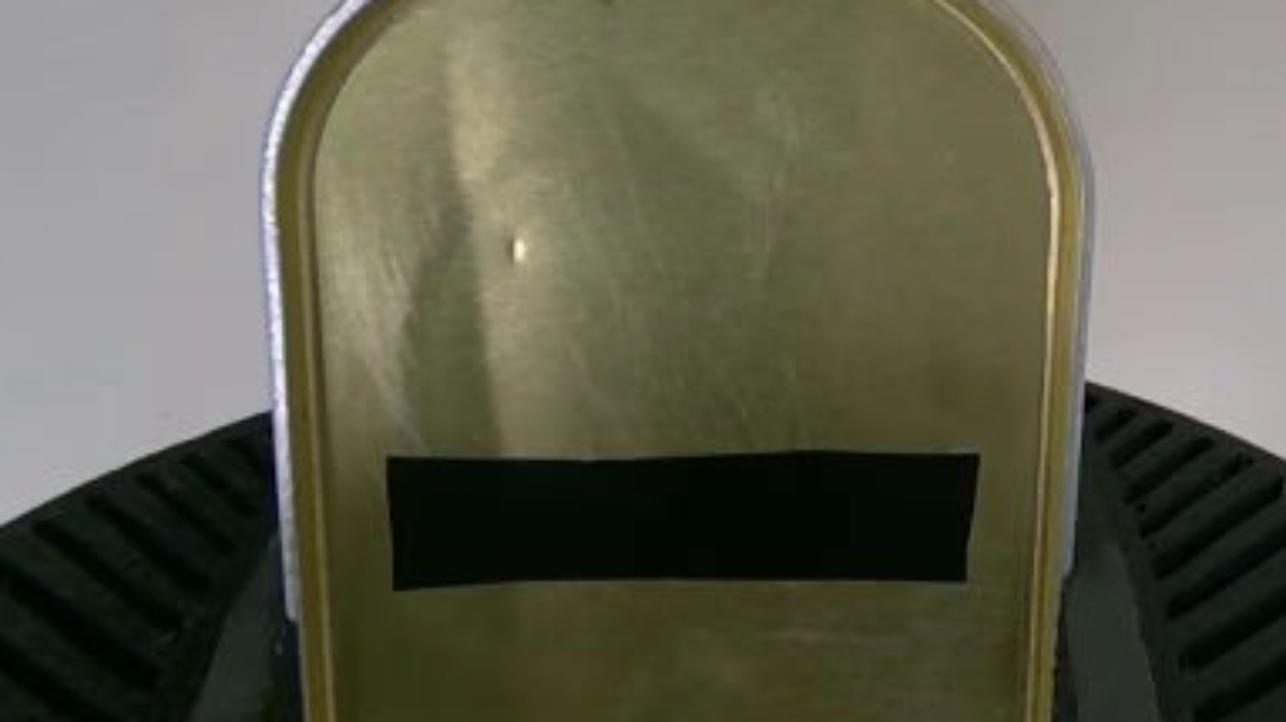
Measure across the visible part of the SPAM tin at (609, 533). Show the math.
True span ~ 5.4 cm
Endpoints: (283, 533), (1072, 533)
Span in the image = 1072 - 283 = 789 px
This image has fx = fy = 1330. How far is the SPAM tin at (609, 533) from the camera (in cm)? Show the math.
Depth = focal length * true span / span in the image = 1330 * 5.4 / 789 = 9.1 cm
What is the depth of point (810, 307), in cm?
9.2
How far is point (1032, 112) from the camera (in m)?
0.09
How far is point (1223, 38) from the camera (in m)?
0.30
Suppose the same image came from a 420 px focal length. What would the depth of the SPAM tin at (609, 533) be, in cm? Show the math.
Depth = focal length * true span / span in the image = 420 * 5.4 / 789 = 2.9 cm
